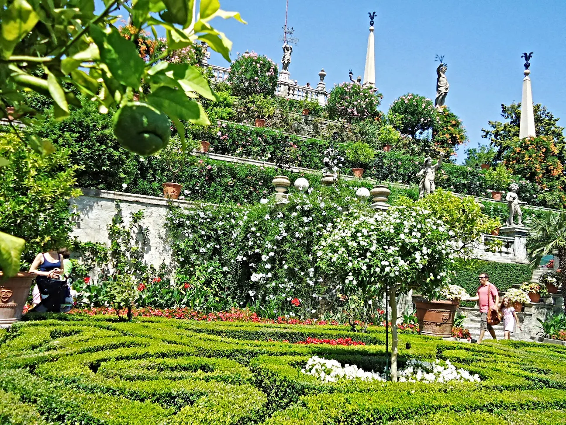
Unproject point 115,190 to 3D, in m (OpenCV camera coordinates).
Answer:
(-3.81, -0.50, 9.61)

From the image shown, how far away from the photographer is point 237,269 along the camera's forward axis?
378 inches

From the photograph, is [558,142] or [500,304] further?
[558,142]

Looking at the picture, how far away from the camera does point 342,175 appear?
15.2 meters

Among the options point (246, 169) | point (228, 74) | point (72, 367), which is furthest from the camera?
point (228, 74)

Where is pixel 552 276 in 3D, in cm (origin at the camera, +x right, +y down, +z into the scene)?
(730, 173, 1139)

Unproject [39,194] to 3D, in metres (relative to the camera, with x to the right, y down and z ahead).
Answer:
(-3.70, -0.27, 6.41)

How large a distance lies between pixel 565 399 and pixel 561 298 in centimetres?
764

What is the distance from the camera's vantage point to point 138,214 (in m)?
9.35

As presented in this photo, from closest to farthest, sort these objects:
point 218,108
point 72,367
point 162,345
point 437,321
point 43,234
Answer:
point 72,367 → point 162,345 → point 43,234 → point 437,321 → point 218,108

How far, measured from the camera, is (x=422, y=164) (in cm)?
1845

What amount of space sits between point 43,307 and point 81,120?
4.02 metres

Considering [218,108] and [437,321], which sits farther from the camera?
[218,108]

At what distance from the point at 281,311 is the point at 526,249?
909 cm

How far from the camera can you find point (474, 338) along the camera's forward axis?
31.4 feet

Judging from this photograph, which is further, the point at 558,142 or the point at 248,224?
the point at 558,142

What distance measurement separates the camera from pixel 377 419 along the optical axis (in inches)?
140

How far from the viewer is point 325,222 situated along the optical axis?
9562mm

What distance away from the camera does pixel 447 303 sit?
27.3ft

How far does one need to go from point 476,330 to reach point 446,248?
261 inches

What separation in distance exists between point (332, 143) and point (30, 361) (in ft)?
46.3

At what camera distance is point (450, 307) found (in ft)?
27.7

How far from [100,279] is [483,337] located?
8.41 meters
